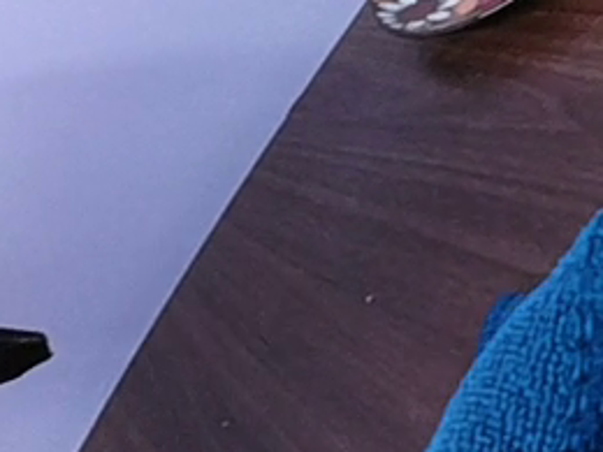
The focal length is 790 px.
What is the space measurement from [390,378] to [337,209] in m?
0.10

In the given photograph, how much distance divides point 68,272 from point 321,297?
0.19 m

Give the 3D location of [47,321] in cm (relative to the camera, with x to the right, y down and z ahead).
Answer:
(-15.2, 5.6, 45.1)

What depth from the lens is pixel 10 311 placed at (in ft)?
1.44

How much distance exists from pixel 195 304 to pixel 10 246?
12.1cm

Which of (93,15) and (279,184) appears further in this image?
(93,15)

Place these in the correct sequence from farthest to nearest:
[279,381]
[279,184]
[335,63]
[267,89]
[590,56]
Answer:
[267,89] → [335,63] → [279,184] → [279,381] → [590,56]

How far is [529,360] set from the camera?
0.281 feet

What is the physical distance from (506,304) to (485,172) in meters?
0.07

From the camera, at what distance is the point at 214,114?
46.8 centimetres

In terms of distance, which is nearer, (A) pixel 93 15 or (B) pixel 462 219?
(B) pixel 462 219

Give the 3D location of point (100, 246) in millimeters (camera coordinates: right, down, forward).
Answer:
(-118, 12, 455)

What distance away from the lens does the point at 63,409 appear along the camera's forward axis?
1.504 ft

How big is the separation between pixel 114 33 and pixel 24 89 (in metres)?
0.06

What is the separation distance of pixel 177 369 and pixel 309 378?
103mm

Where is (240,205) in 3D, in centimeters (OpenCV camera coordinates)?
(-3.3, -1.1, 42.0)

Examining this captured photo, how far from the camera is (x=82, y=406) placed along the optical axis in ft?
1.53

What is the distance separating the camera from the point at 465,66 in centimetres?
32.9

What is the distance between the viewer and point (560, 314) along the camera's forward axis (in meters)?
0.09

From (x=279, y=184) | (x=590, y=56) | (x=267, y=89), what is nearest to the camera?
(x=590, y=56)

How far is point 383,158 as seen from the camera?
340mm

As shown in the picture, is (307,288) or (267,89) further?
(267,89)

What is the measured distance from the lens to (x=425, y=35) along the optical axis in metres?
0.33
